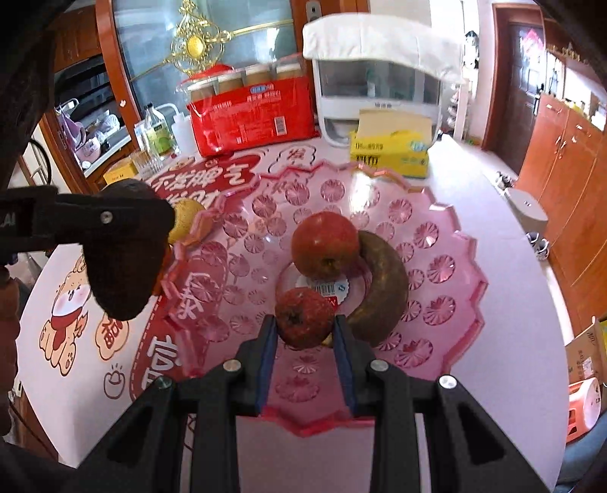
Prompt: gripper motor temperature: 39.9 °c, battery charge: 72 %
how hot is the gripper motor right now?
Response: 39.9 °c

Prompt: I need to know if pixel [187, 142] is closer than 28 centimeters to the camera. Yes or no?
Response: no

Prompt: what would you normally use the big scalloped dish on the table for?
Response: serving or holding food

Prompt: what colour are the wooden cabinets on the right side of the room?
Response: orange-brown

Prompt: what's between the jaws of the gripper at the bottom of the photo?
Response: a small, wrinkled, reddish round fruit is at the tips of its jaws.

